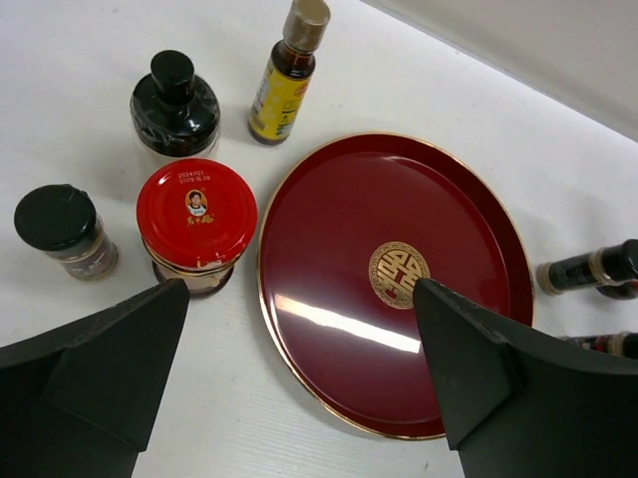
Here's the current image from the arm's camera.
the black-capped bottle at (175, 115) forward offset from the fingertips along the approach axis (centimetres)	14
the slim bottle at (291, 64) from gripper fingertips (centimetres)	21
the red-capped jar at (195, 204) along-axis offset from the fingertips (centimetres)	7
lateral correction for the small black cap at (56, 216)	left
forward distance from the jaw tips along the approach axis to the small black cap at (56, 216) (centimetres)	7
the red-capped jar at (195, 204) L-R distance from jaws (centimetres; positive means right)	-6
